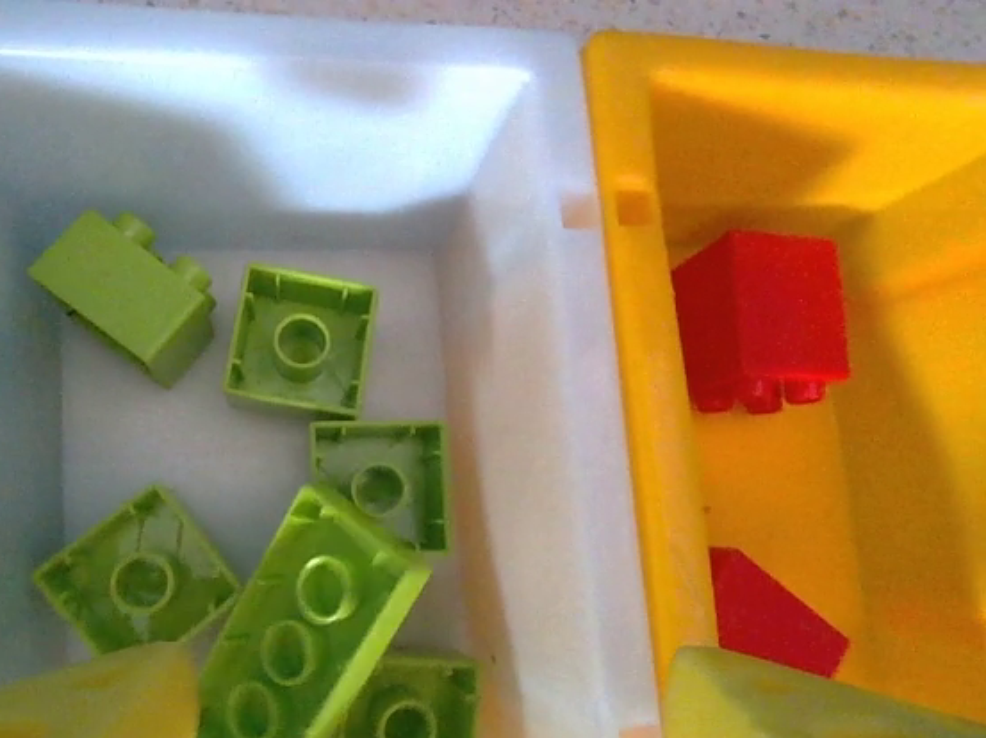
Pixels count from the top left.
- Left of the end effector or right of it, where's the white bin near column 535, row 214?
- right
- would 10 centimetres of forward travel leave the gripper short of the white bin near column 535, row 214
Write 1 for yes and 0 for no.
- 0
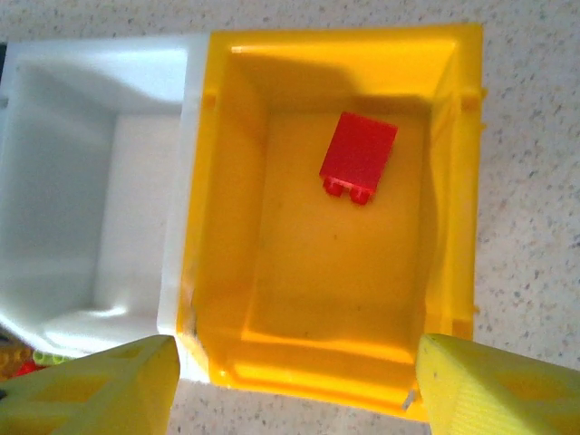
- Left of the end effector or right of it, where's the yellow bin near column 444, row 181?
- right
- would 6.8 centimetres of forward travel leave the gripper short of the white bin near column 91, row 63
Write 1 for yes and 0 for no.
- 1
